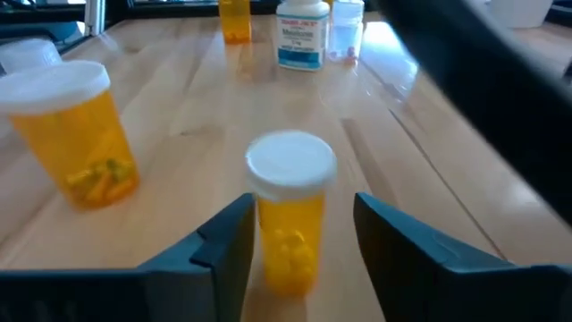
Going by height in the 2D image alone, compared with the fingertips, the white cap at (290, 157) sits higher.
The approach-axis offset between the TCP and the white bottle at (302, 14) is 20.9 cm.
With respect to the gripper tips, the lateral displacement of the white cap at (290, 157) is 1.0 cm left.
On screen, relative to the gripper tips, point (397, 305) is lower.
